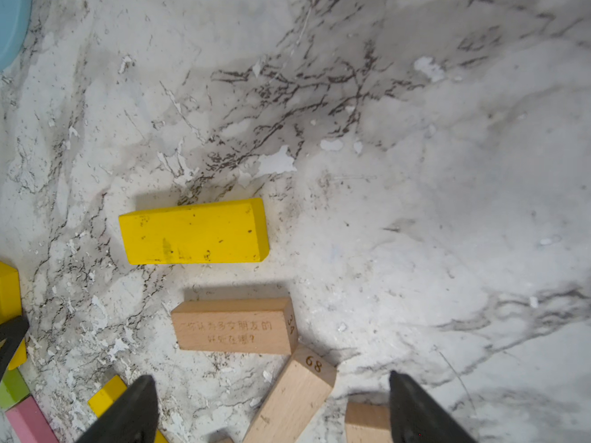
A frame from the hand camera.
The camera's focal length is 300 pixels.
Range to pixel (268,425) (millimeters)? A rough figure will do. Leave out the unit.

176

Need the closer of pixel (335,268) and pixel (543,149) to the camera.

pixel (543,149)

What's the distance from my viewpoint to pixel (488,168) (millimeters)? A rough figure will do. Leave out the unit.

131

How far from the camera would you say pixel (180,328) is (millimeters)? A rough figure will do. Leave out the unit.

179

